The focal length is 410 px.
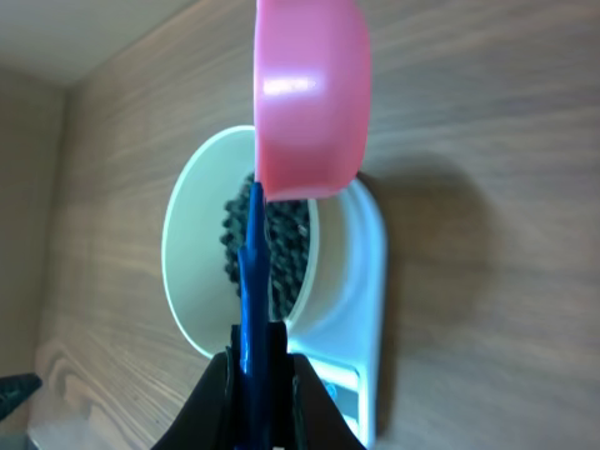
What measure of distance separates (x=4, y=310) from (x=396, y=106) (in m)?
0.912

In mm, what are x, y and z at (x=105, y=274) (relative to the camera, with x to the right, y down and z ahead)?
(-325, 83, 649)

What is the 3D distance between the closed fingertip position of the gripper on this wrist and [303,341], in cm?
24.6

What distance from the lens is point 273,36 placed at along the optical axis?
0.111 metres

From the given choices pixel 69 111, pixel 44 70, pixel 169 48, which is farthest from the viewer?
pixel 69 111

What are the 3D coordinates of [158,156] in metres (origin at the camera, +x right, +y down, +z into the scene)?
(-0.207, -0.099, 0.573)

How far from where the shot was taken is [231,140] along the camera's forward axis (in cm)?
30.5

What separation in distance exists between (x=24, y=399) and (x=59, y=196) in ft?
2.194

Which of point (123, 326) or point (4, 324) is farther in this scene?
point (4, 324)

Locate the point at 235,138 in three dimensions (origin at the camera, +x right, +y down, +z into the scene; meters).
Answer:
(-0.049, -0.065, 0.301)

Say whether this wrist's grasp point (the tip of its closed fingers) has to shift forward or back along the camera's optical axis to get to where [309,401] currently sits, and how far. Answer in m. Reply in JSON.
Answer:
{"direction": "back", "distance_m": 0.025}

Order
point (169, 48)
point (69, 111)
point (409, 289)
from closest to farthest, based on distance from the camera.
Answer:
point (409, 289) → point (169, 48) → point (69, 111)

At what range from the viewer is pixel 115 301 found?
24.33 inches

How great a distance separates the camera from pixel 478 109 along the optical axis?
0.286 meters

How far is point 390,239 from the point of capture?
0.319 meters

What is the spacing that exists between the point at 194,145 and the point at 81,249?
383mm

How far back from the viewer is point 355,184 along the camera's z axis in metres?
0.321

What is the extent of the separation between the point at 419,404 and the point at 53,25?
0.753 meters

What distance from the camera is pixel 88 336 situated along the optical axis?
67.5 centimetres

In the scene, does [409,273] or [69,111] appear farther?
[69,111]

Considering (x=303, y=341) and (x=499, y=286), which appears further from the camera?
(x=303, y=341)

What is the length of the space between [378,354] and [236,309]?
4.74 inches

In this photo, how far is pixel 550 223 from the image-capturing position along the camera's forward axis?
25.2 centimetres

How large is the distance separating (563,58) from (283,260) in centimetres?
22.0

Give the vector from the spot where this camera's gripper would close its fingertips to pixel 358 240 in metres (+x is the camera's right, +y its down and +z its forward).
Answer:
(0.050, -0.023, 0.202)

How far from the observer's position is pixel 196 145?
1.667 feet

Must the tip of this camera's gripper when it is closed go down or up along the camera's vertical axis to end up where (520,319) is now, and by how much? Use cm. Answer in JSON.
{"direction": "down", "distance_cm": 2.2}
